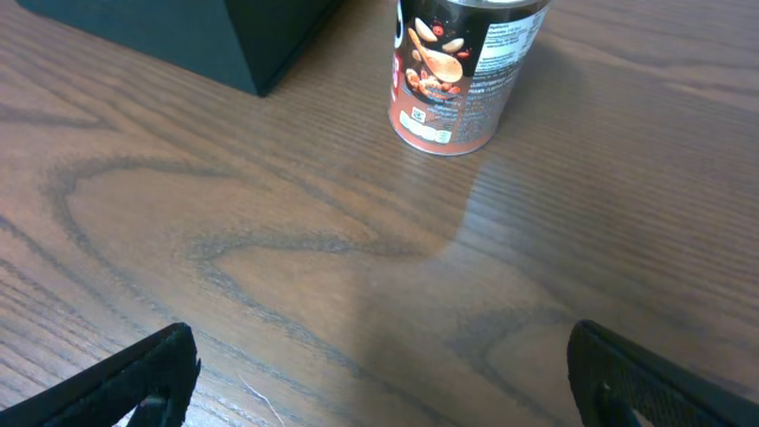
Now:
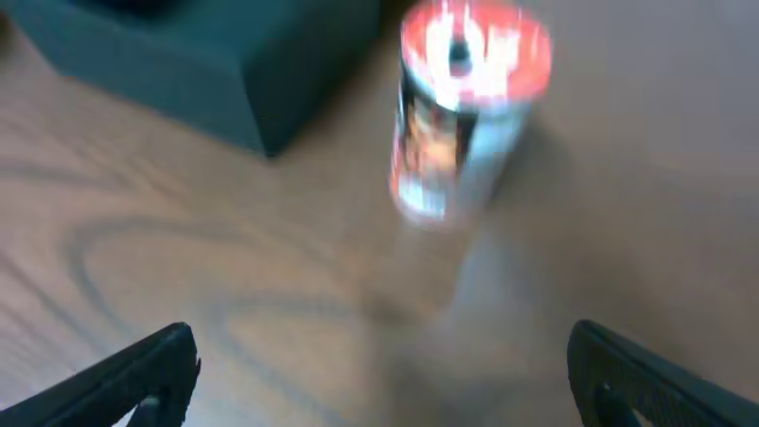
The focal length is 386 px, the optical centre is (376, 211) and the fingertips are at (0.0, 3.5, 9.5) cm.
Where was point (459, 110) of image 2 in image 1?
[470, 3]
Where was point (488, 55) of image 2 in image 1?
out of view
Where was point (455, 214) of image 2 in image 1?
[462, 139]
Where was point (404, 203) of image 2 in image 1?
[406, 130]
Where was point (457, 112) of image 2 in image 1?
[467, 5]
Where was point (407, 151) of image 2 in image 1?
[407, 68]
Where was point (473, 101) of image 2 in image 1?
out of view
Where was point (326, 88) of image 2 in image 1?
[318, 15]
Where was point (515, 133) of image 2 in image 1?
[532, 32]
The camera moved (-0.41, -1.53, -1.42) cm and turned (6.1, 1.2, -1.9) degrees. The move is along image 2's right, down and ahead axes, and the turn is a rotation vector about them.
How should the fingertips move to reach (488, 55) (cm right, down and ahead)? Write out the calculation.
Match in image 1: out of view, so can't triangulate
Estimated depth: about 17.4 cm
Right of the camera = (x - centre x) * depth / focal length = (488 - 376) * 17.4 / 386 = 5.0 cm
Down from the camera = (y - centre y) * depth / focal length = (55 - 211) * 17.4 / 386 = -7.0 cm
Offset = (right, down, depth) - fingertips = (5.0, -7.0, 17.4) - (0.0, 3.5, 9.5) = (5.0, -10.5, 7.9) cm
Between the fingers? no
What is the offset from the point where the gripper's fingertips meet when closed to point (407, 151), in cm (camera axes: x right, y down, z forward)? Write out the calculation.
Match in image 1: (407, 68)
Lens distortion: small
Corrected for the turn = (407, 68) rotated by (-6.1, -1.2, 1.9) degrees = (402, 114)
Parallax in y = 114 - 151 = -37 px
Pixels from centre = 114 - 211 = -97 px
Depth = (focal length * move down - pixels from centre * move ahead) / parallax = (386 * (-1.53) - (-97) * (-1.42)) / (-37) = (-590.58 - 137.74) / (-37) = -728.32 / (-37) = 19.7 cm
Right of the camera = (x - centre x) * depth / focal length = (407 - 376) * 19.7 / 386 = 1.6 cm
Down from the camera = (y - centre y) * depth / focal length = (151 - 211) * 19.7 / 386 = -3.1 cm
Offset = (right, down, depth) - fingertips = (1.6, -3.1, 19.7) - (0.0, 3.5, 9.5) = (1.6, -6.6, 10.2) cm
Between the fingers? no
